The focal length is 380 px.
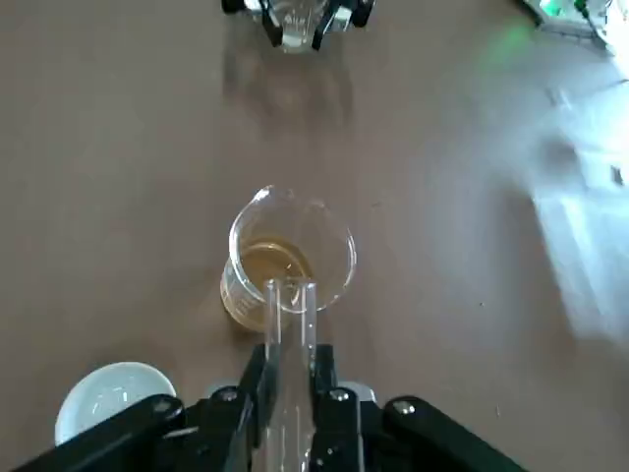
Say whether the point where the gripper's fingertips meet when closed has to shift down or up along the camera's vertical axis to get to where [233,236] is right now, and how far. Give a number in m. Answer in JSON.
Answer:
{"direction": "up", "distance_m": 0.053}

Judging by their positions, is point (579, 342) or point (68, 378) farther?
point (579, 342)

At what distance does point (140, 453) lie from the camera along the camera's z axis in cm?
9.6

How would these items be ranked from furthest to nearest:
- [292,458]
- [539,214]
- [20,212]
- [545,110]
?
[545,110]
[539,214]
[20,212]
[292,458]

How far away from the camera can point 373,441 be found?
0.321ft

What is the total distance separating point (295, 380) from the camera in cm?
13.4

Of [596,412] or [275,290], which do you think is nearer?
[275,290]

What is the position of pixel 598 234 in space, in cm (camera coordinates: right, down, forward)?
(36.2, -0.9, 48.5)

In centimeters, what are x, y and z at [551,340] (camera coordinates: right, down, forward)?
(24.6, 10.4, 39.5)

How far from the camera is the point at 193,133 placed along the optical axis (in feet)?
1.12

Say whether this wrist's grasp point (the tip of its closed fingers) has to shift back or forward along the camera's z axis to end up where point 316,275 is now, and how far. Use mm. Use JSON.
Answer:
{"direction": "forward", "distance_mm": 132}

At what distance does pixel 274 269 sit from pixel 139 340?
0.11m

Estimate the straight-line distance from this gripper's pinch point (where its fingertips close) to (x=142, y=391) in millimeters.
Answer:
139

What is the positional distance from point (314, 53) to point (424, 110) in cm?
14.5

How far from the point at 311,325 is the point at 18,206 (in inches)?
10.15

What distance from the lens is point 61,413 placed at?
221 mm

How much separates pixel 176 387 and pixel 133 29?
32.7 centimetres

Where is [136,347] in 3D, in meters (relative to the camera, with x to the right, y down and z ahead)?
(-0.126, 0.074, 0.265)

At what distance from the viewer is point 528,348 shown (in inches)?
15.03

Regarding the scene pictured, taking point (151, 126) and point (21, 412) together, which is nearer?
point (21, 412)

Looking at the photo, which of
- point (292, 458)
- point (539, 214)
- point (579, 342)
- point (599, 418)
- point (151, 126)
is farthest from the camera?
point (539, 214)

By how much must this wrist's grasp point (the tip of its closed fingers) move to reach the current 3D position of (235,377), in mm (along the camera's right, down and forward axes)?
(-51, 49, 124)

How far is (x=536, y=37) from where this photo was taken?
612mm

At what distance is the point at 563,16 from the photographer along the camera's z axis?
0.63 meters

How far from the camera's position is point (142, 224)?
11.73 inches

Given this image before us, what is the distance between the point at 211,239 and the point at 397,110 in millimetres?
268

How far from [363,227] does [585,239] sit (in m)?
0.31
